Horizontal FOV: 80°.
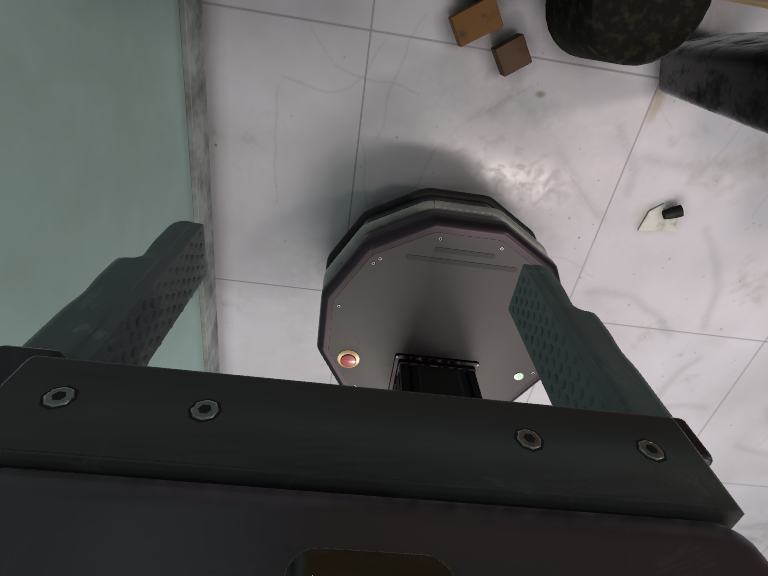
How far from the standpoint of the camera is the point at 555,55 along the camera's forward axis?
0.912 m

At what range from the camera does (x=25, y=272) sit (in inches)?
19.10

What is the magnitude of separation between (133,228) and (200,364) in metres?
0.531

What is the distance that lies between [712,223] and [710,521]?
4.232ft

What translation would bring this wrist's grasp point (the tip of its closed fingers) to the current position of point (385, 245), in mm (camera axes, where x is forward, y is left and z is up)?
(670, -10, 71)

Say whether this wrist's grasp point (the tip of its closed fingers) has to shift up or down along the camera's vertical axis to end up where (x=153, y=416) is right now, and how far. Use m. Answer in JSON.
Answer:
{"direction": "down", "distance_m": 0.026}

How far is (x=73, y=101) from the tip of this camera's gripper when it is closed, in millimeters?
553

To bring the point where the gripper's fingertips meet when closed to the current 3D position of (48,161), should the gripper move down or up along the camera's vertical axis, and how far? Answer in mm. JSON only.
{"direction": "up", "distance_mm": 132}

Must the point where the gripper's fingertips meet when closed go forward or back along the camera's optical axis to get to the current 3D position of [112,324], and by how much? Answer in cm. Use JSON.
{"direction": "back", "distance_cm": 6.1}

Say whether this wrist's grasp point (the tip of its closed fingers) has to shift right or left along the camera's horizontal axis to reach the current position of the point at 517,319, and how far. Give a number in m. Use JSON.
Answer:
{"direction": "right", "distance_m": 0.054}

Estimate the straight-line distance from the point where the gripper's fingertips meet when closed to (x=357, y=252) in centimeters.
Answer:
69.0

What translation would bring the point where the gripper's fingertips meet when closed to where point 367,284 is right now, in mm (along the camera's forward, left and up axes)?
(710, 25, 0)

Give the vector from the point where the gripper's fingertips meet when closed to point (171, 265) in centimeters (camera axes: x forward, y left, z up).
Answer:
(-3.4, 5.3, -0.1)

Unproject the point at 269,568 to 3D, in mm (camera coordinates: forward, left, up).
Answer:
(50, 13, -31)

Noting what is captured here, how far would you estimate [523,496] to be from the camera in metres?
0.064

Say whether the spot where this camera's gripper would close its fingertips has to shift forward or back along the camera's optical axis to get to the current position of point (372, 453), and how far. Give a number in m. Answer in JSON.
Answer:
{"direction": "back", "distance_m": 0.098}

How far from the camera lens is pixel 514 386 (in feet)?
3.319

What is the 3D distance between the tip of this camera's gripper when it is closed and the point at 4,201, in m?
0.465

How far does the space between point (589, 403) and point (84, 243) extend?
2.135 feet

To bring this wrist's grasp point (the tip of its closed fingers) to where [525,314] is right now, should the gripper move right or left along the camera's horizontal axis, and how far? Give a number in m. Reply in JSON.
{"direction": "right", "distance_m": 0.055}
